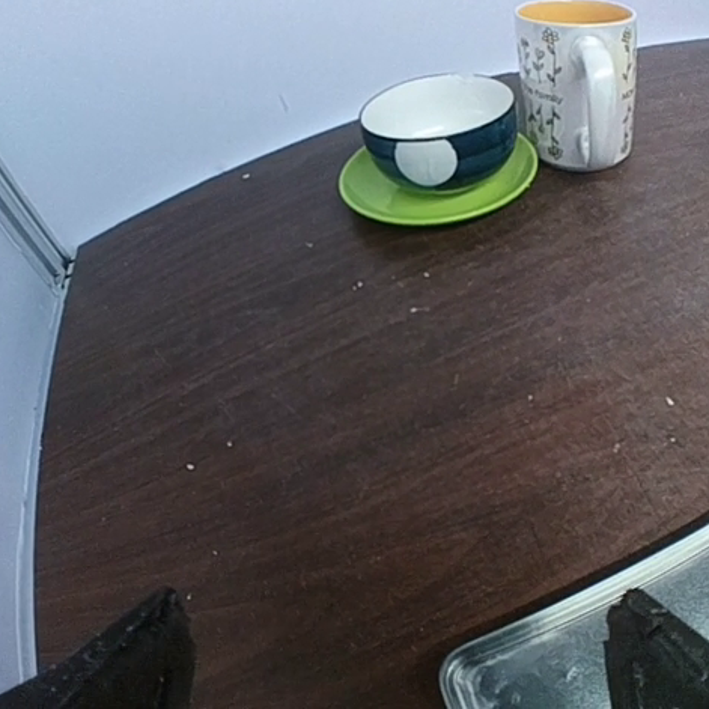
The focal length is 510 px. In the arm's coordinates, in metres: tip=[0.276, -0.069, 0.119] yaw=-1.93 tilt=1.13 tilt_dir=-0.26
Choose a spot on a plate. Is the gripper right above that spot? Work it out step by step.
Plate: pixel (369, 193)
Spot straight below the gripper: (454, 668)
Offset right in the image ≈ -0.042 m
Offset up in the image ≈ 0.308 m
Image right, in the arm's axes = (cos(yaw), sin(yaw)) = (cos(-1.93), sin(-1.93)) = (-0.352, -0.936)
Image up, in the arm's axes = (-sin(yaw), cos(yaw)) = (0.936, -0.352)
Move = offset right × image right + offset up × image up = -0.042 × (-0.352, -0.936) + 0.308 × (0.936, -0.352) = (0.303, -0.069) m
Goal = tip + move = (0.276, -0.069) + (0.303, -0.069) = (0.579, -0.138) m
Distance to move = √(0.303² + (-0.069)²) = 0.311 m
Lined up (within 0.02 m)? 0.311 ≥ 0.02, so no
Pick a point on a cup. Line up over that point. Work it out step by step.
Cup: pixel (577, 42)
Spot straight below the gripper: (454, 668)
Offset right in the image ≈ 0.117 m
Offset up in the image ≈ 0.308 m
Image right, in the arm's axes = (cos(yaw), sin(yaw)) = (cos(-1.93), sin(-1.93)) = (-0.352, -0.936)
Image up, in the arm's axes = (-sin(yaw), cos(yaw)) = (0.936, -0.352)
Move = offset right × image right + offset up × image up = 0.117 × (-0.352, -0.936) + 0.308 × (0.936, -0.352) = (0.247, -0.218) m
Goal = tip + move = (0.276, -0.069) + (0.247, -0.218) = (0.523, -0.287) m
Distance to move = √(0.247² + (-0.218)²) = 0.329 m
Lined up before moving (within 0.02 m)? 0.329 ≥ 0.02, so no
